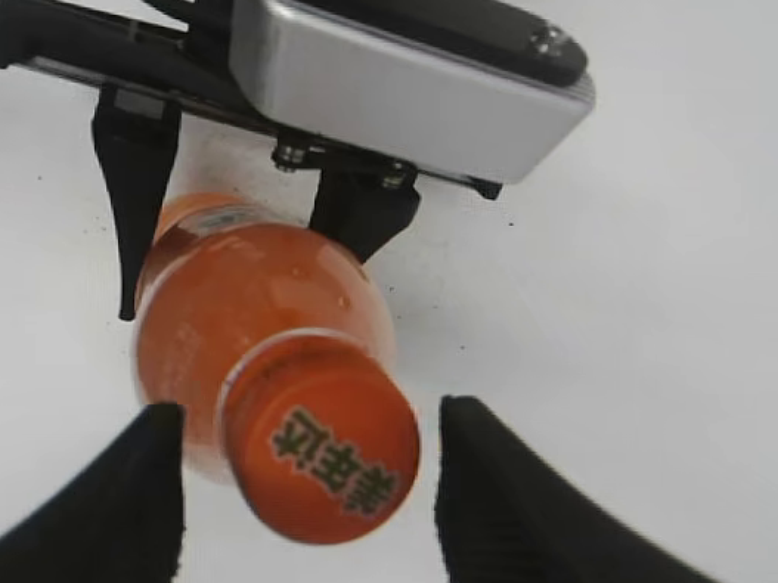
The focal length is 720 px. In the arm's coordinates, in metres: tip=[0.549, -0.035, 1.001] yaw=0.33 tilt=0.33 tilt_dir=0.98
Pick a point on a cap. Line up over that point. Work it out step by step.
Cap: pixel (322, 453)
Spot straight below the gripper: (315, 458)
Error right in the picture ≈ -0.003 m
Error up in the picture ≈ 0.006 m
Picture right, in the arm's axes = (cos(yaw), sin(yaw)) = (cos(0.33), sin(0.33)) = (0.946, 0.324)
Picture up, in the arm's axes = (-sin(yaw), cos(yaw)) = (-0.324, 0.946)
Move = error right · picture right + error up · picture up = -0.003 · (0.946, 0.324) + 0.006 · (-0.324, 0.946) = (-0.005, 0.005) m
Target = tip + move = (0.549, -0.035) + (-0.005, 0.005) = (0.544, -0.030) m
Length of the move = √((-0.005)² + 0.005²) = 0.007 m
Lined up to begin with (within 0.02 m)? 0.007 < 0.02, so yes
